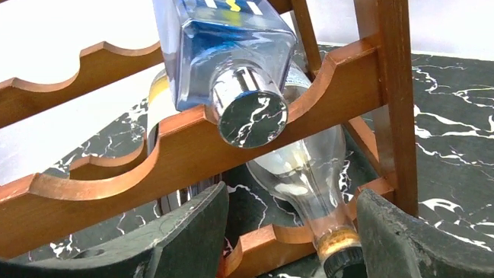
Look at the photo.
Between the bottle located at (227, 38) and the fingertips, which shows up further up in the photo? the bottle located at (227, 38)
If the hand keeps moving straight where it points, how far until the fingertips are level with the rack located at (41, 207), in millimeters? 5
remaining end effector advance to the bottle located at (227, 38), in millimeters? 64
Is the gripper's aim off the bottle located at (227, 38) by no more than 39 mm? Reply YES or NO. NO
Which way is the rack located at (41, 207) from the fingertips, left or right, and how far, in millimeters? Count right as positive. -129
